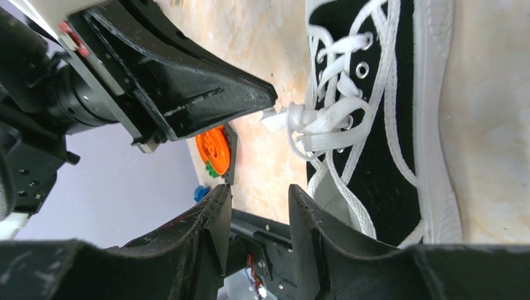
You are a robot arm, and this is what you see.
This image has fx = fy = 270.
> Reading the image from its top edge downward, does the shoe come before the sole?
no
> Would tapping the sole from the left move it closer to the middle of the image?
no
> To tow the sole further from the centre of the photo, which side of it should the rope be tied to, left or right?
right
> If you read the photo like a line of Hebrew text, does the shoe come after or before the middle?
before
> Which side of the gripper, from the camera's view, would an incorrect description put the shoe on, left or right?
left
